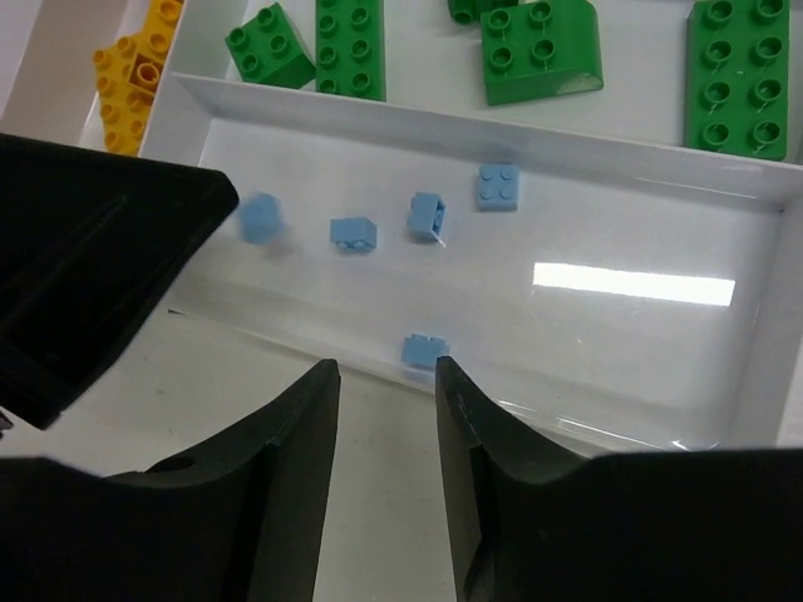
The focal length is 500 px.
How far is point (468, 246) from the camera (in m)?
0.213
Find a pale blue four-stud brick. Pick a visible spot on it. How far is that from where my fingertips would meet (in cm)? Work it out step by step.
Where the fingertips would meet: pixel (386, 368), depth ~ 14.9 cm
Pale blue four-stud brick: pixel (428, 210), depth ~ 20.2 cm
Ahead = object depth - fingertip depth = 20.2 - 14.9 = 5.3 cm
Right of the fingertips ~ 1.5 cm
Down from the fingertips ~ -5.8 cm
Straight-line distance = sqrt(ahead**2 + right**2 + down**2) = sqrt(5.3**2 + 1.5**2 + (-5.8)**2) = 8.0 cm
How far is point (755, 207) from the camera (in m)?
0.183
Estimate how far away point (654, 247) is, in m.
0.193
